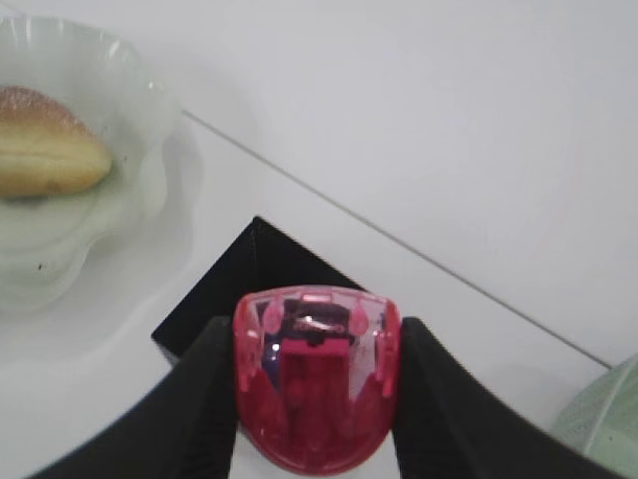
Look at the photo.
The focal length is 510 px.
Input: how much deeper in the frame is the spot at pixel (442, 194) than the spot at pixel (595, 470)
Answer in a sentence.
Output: The camera's distance to the spot at pixel (442, 194) is greater than its distance to the spot at pixel (595, 470) by 32.2 cm.
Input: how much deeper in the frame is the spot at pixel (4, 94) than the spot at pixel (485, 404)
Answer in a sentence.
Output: The camera's distance to the spot at pixel (4, 94) is greater than its distance to the spot at pixel (485, 404) by 24.8 cm.
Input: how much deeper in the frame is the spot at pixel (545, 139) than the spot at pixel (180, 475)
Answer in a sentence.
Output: The camera's distance to the spot at pixel (545, 139) is greater than its distance to the spot at pixel (180, 475) by 34.5 cm.
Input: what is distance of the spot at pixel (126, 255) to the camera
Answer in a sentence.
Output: From where the picture was taken, the spot at pixel (126, 255) is about 35.3 cm away.
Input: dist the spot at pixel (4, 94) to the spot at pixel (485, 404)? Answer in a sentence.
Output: Measured in 3D, the distance from the spot at pixel (4, 94) to the spot at pixel (485, 404) is 35.8 cm.
